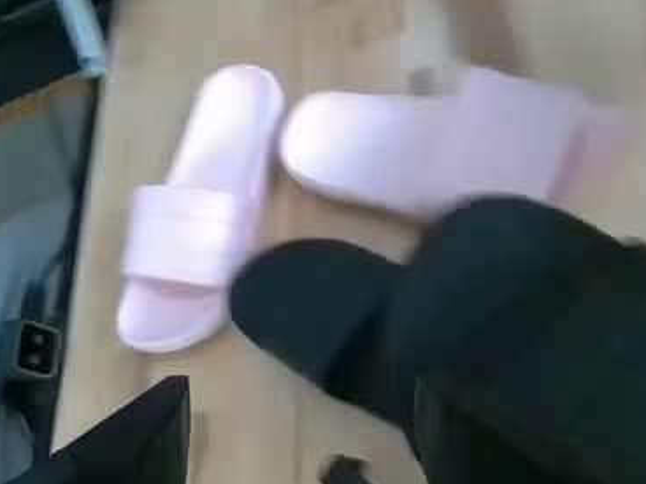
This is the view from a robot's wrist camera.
[INFO] the textured pink strap at (188, 244) width estimate: 0.096 meters
[INFO] estimated depth of the textured pink strap at (188, 244): 0.416 meters
